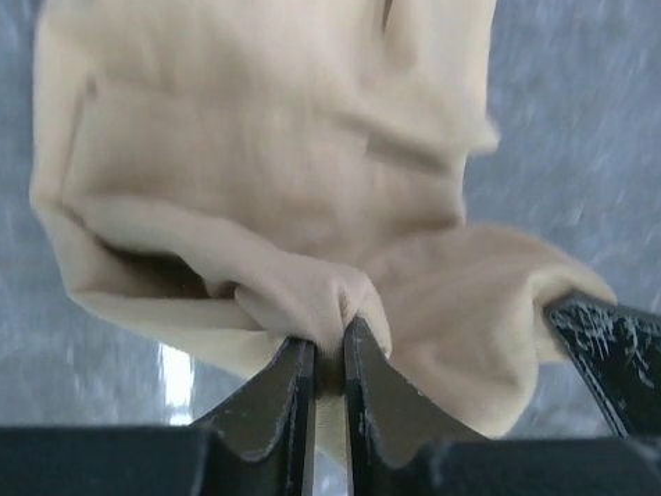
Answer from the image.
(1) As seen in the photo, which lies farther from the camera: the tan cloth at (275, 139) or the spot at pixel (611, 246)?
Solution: spot at pixel (611, 246)
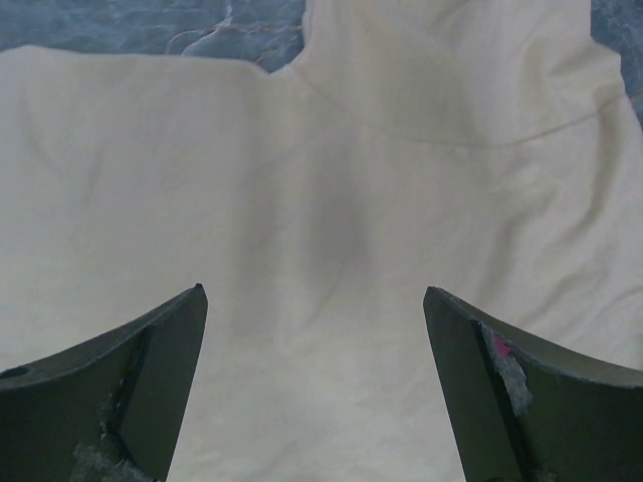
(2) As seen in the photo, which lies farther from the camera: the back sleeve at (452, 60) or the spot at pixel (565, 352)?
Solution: back sleeve at (452, 60)
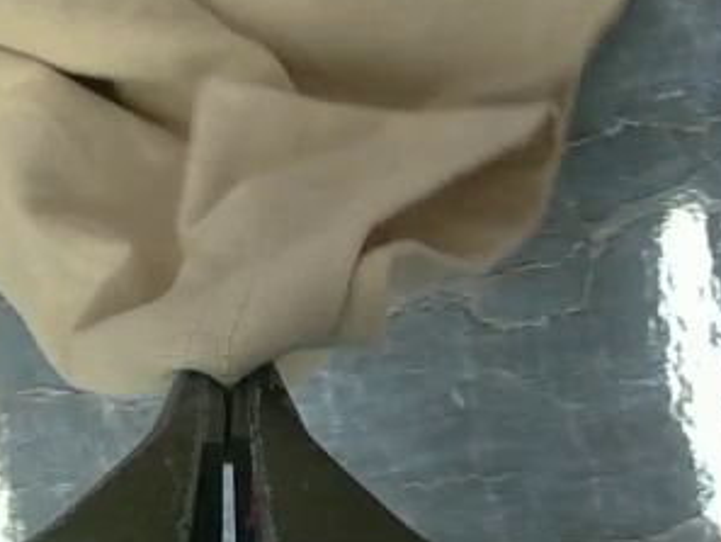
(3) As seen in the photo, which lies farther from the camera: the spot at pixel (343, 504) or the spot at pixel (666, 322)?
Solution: spot at pixel (666, 322)
